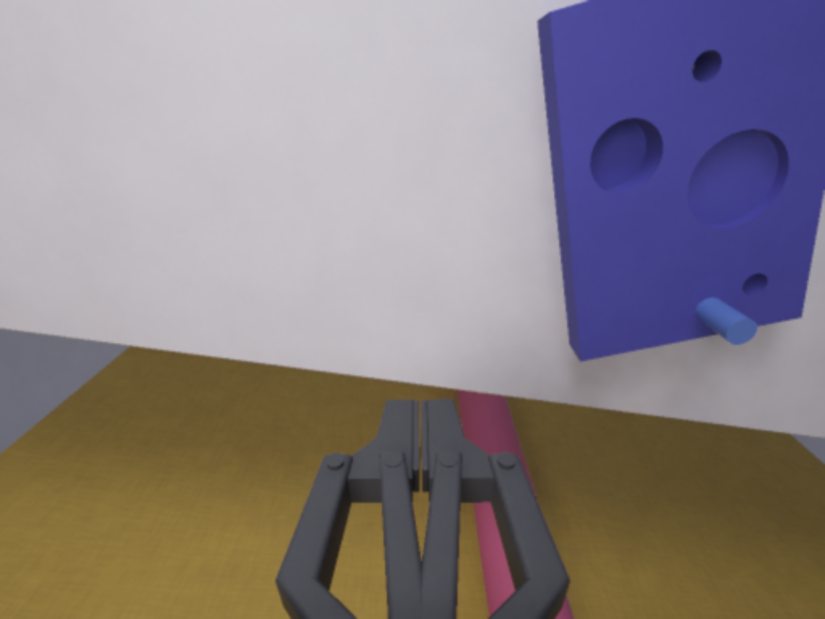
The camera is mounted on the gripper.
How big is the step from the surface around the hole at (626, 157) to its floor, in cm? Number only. 1.7
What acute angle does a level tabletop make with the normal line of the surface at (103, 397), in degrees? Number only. 0
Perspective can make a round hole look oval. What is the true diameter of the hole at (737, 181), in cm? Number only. 5.1
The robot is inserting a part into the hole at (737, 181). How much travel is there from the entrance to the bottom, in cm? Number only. 0.7
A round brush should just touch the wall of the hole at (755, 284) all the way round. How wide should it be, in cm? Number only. 1.4
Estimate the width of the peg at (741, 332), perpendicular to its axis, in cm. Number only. 1.6
